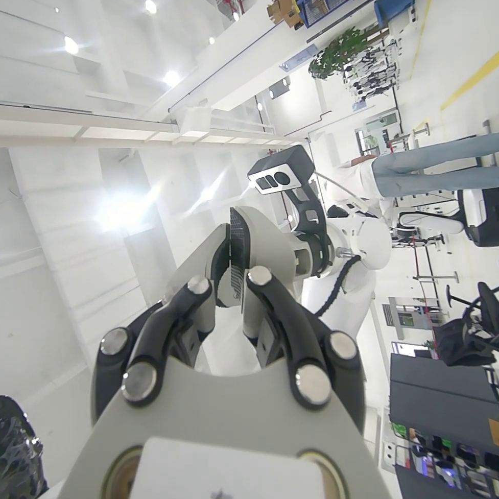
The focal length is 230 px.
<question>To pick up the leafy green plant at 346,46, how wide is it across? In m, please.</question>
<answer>0.546</answer>
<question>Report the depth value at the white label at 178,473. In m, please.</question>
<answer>0.046</answer>
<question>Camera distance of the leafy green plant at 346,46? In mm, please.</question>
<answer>4470</answer>
